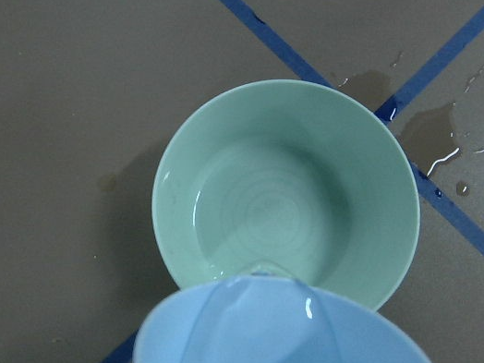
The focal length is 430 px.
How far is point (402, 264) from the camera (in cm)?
18.7
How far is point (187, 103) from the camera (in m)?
0.247
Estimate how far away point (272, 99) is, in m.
0.209
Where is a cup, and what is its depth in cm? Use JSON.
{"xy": [281, 174], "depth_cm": 23.4}
